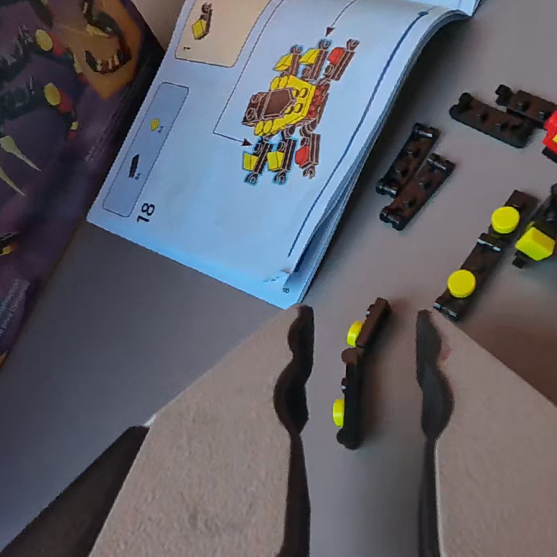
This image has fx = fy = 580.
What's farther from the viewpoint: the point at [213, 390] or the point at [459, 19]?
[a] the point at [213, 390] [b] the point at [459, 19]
b

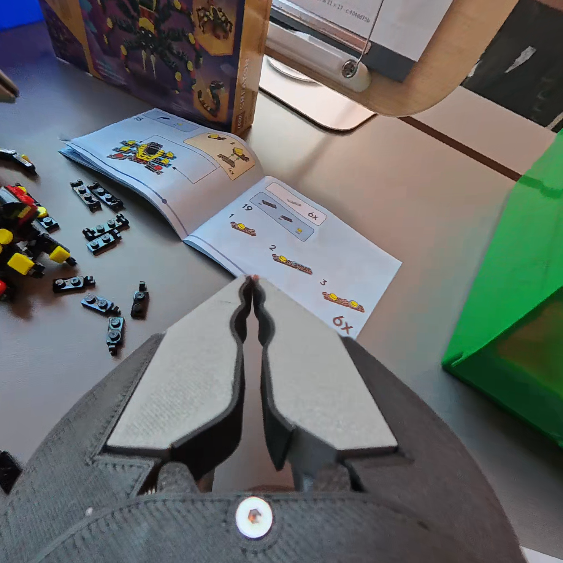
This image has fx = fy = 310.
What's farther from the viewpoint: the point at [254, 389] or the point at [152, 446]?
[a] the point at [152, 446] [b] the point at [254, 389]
b

